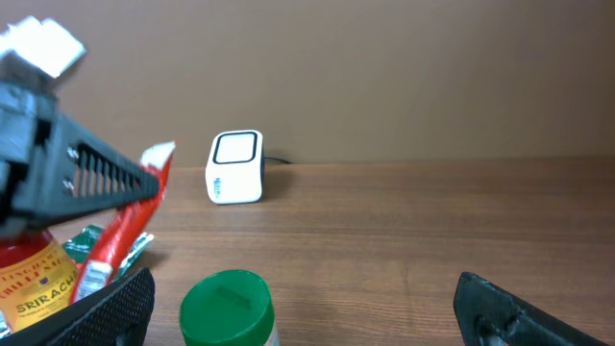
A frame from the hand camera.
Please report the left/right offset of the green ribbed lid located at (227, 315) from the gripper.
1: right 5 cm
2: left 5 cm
2
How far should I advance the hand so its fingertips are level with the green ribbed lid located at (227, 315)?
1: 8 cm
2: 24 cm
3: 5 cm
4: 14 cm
1
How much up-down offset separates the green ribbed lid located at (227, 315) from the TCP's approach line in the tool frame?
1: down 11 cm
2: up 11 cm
1
